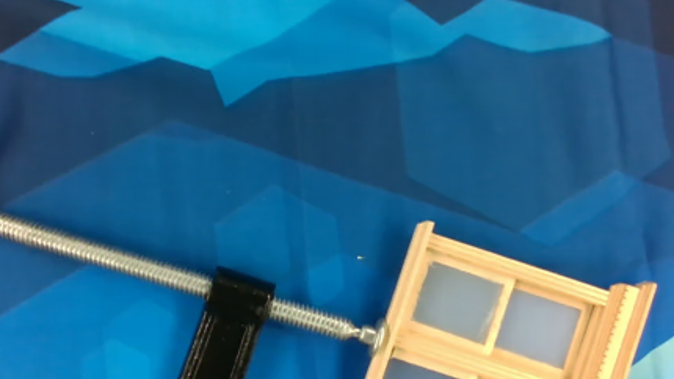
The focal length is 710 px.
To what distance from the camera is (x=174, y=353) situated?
439 millimetres

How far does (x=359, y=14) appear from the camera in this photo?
0.449 meters

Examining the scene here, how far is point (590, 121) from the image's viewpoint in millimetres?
459

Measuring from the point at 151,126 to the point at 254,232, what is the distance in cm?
9.3

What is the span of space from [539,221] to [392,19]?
158 mm

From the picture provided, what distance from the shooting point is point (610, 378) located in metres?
0.435

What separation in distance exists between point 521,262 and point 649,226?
8.8 centimetres

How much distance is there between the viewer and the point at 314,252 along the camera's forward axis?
0.446m

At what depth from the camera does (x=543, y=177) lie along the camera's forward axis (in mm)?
457

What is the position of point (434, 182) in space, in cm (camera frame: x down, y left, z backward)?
(-0.4, -6.2, -45.2)

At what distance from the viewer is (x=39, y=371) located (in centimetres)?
43.3

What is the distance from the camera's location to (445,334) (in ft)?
1.469

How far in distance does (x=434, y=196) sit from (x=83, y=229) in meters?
0.222

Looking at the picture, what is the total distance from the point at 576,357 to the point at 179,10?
33.1 centimetres

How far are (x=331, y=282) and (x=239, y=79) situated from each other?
14.1cm

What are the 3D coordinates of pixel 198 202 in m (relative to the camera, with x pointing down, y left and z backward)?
(0.008, 0.087, -0.441)

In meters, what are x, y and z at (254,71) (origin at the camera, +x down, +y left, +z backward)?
(-0.074, 0.052, -0.444)

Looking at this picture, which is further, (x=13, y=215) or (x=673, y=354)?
(x=673, y=354)

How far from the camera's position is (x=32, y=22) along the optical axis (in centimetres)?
43.5

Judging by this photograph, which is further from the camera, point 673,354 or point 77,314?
point 673,354
